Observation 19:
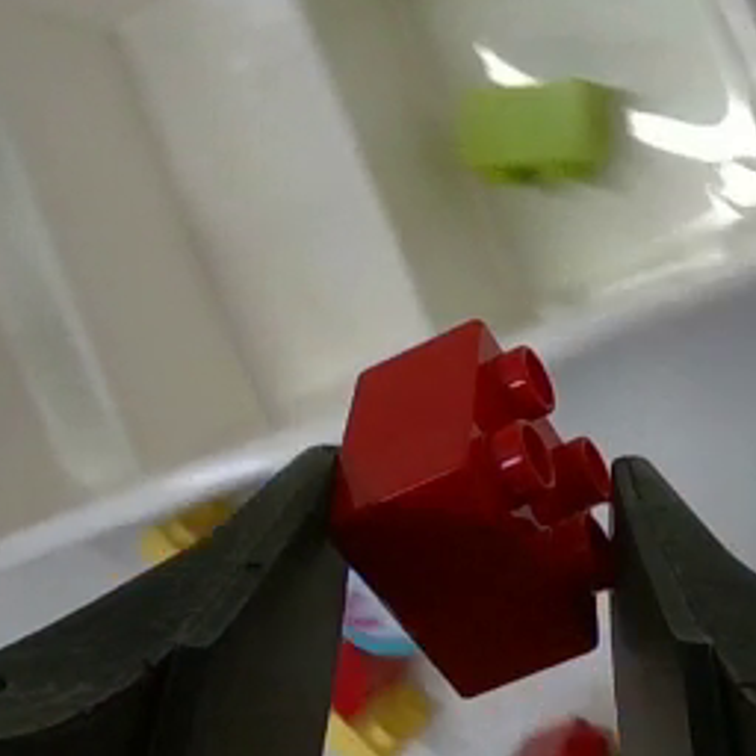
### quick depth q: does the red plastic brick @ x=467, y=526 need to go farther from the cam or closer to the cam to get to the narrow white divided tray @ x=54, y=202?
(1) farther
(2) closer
1

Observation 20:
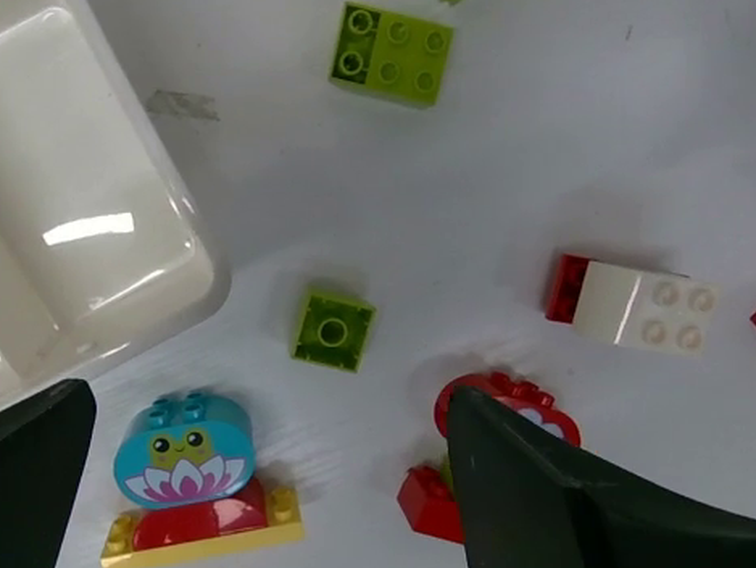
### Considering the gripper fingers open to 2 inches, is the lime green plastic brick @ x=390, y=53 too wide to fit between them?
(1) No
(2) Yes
1

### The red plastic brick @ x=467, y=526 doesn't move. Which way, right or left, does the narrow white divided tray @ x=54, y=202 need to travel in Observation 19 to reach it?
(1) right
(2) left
1

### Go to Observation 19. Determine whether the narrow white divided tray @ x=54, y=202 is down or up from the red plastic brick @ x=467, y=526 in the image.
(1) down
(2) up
2

